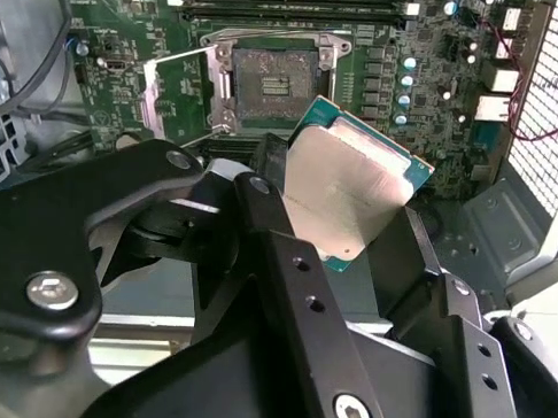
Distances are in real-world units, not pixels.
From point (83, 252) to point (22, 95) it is 10.0 inches.
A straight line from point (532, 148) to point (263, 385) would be 10.6 inches long.
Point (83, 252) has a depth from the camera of 2.8 inches.
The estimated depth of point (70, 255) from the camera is 2.8 inches.
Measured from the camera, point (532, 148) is 10.8 inches away.
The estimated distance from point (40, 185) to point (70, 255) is 0.7 inches.
